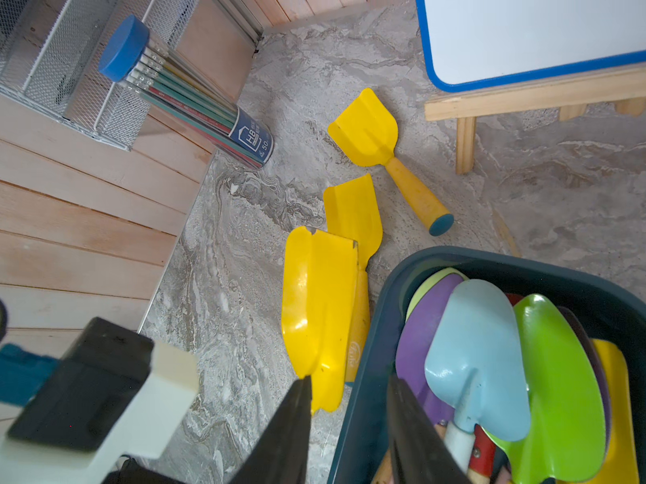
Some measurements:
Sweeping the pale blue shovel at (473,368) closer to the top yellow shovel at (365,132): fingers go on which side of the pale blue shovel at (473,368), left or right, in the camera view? right
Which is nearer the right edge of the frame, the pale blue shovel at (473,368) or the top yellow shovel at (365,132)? the pale blue shovel
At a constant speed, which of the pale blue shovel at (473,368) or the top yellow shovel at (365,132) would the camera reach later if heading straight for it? the top yellow shovel
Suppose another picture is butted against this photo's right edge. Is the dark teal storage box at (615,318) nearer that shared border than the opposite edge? yes
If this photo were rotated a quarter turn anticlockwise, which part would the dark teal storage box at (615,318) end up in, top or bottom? top
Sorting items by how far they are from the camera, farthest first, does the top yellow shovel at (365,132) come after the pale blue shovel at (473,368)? no
